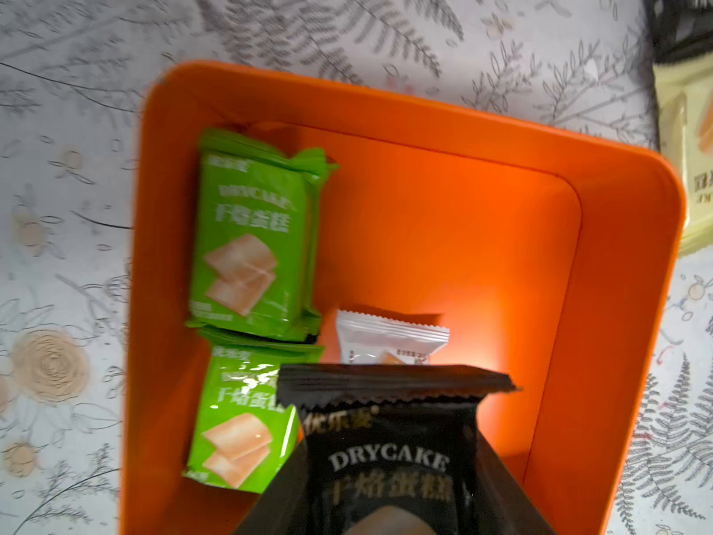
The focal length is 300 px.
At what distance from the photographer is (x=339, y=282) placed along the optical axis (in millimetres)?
160

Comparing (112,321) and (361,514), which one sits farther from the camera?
(112,321)

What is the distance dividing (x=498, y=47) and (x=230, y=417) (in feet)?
0.68

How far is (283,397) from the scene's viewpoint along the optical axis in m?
0.07

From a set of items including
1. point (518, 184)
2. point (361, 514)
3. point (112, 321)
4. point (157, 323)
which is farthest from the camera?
point (112, 321)

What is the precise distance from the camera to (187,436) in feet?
0.49

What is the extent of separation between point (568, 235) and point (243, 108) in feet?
0.54

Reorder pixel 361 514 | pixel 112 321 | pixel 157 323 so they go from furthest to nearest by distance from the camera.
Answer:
1. pixel 112 321
2. pixel 157 323
3. pixel 361 514

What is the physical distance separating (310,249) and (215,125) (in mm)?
63

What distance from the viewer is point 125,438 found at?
0.375 ft

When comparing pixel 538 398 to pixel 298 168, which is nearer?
pixel 298 168

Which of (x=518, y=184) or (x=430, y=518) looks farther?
(x=518, y=184)

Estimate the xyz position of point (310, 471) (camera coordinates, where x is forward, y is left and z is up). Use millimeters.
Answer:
(68, 10, -42)

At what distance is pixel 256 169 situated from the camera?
12.5 centimetres

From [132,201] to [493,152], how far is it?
17.9 centimetres

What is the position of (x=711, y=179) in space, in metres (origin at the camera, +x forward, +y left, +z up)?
(0.128, -0.171, 0.040)

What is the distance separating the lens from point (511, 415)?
0.16 metres

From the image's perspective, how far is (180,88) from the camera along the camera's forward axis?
0.10m

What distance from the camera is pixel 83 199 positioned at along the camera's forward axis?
0.17 meters

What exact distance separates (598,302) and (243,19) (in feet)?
0.68

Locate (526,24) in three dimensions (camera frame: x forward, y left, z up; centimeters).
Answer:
(14.0, -8.4, 11.1)

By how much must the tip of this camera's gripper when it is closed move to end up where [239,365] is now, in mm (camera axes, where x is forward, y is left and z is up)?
(42, 60, 11)

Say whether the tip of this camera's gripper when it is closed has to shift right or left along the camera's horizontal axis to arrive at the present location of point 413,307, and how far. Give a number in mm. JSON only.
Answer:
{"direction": "right", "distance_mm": 21}

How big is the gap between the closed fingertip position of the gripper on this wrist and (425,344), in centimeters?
6.0

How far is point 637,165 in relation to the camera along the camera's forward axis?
0.318ft

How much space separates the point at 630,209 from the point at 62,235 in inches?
10.55

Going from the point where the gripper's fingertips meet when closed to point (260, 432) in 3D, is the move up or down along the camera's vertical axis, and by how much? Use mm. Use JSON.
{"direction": "down", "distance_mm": 18}
